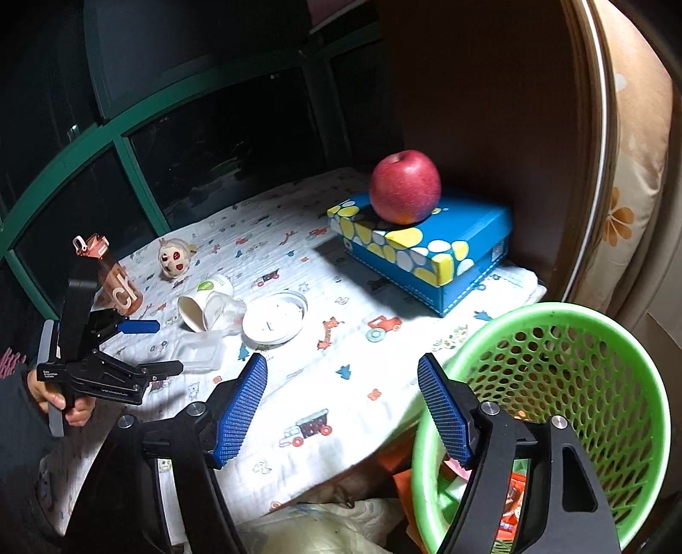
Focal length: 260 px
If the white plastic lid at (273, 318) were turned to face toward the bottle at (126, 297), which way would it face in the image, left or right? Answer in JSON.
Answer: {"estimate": "left"}
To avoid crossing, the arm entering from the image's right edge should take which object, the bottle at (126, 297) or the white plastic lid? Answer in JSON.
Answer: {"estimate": "the white plastic lid"}
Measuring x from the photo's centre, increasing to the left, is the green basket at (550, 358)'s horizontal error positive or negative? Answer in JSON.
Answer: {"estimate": "negative"}
